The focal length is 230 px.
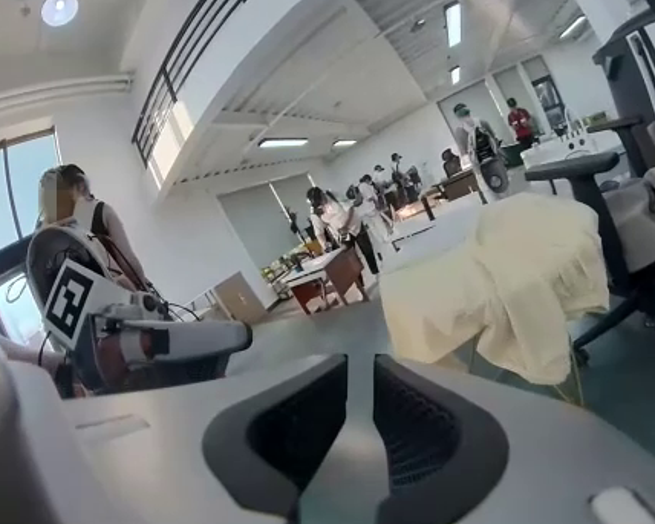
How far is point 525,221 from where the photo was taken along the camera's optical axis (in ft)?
1.202

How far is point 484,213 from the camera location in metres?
0.541

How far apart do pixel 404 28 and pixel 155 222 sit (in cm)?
463.5

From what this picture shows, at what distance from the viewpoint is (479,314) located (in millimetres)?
289

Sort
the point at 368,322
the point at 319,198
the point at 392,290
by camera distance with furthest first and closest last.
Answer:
the point at 319,198, the point at 368,322, the point at 392,290

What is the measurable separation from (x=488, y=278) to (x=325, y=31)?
279.6 centimetres

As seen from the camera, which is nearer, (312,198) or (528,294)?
(528,294)

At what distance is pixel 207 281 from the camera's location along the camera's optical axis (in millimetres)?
3834

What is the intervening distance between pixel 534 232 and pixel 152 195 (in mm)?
4556

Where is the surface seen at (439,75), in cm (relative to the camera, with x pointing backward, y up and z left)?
(-374.9, 407.6, -234.9)

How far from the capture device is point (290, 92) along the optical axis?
2743 mm

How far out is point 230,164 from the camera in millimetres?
4264

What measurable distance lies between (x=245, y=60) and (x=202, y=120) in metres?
0.849

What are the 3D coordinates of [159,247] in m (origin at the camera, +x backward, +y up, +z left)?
(-3.368, 0.187, 2.682)

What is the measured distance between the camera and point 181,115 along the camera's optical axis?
219.1 centimetres

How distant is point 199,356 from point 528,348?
1.217 ft

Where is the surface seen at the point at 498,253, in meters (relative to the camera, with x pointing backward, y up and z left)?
(-0.335, 0.010, -0.294)

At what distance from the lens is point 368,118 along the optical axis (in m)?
4.797

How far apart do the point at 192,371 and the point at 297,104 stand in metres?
4.025

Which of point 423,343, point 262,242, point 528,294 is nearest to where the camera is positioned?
point 528,294

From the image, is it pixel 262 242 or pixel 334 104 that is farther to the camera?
pixel 262 242

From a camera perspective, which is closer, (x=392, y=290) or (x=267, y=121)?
(x=392, y=290)

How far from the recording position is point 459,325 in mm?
321
